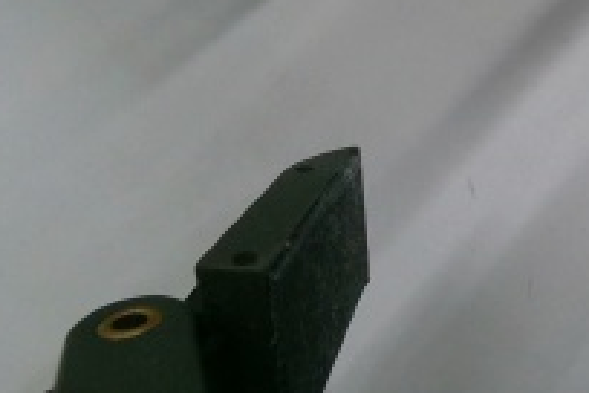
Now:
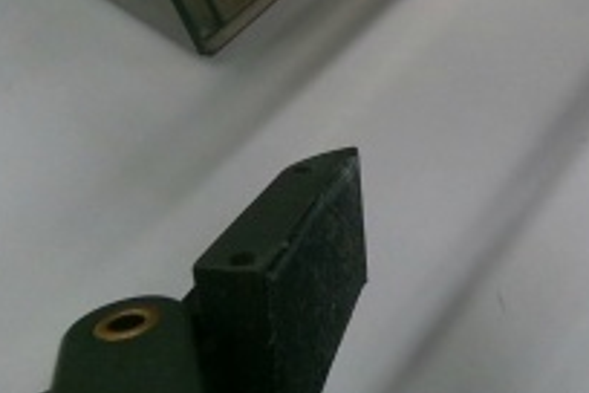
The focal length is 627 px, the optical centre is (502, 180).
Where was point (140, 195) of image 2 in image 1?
[122, 74]
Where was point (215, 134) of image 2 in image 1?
[198, 21]
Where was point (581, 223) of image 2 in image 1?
[557, 120]
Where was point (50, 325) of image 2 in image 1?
[30, 188]
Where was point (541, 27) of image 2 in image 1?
out of view
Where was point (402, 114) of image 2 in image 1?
[385, 10]
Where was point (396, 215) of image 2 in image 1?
[373, 103]
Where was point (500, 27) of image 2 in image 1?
out of view
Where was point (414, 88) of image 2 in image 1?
out of view
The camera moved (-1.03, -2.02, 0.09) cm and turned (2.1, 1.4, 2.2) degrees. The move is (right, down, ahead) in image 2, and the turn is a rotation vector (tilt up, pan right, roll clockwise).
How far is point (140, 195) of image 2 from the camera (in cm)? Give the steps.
Same point in image 1: (122, 74)
Lens distortion: small
Without the rotation = (122, 74) rotated by (-2.1, -1.4, -2.2) degrees = (99, 111)
Shift in y = 111 - 195 = -84 px
Pixels from centre = 111 - 180 = -69 px
Depth = (focal length · move down - pixels from centre · move ahead) / shift = (627 · (-2.02) - (-69) · 0.09) / (-84) = (-1266.54 - (-6.21)) / (-84) = -1260.33 / (-84) = 15.0 cm
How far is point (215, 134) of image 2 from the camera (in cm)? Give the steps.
Same point in image 1: (198, 21)
Lens distortion: small
Without the rotation = (198, 21) rotated by (-2.1, -1.4, -2.2) degrees = (176, 56)
Shift in y = 56 - 134 = -78 px
Pixels from centre = 56 - 180 = -124 px
Depth = (focal length · move down - pixels from centre · move ahead) / shift = (627 · (-2.02) - (-124) · 0.09) / (-78) = (-1266.54 - (-11.16)) / (-78) = -1255.38 / (-78) = 16.1 cm
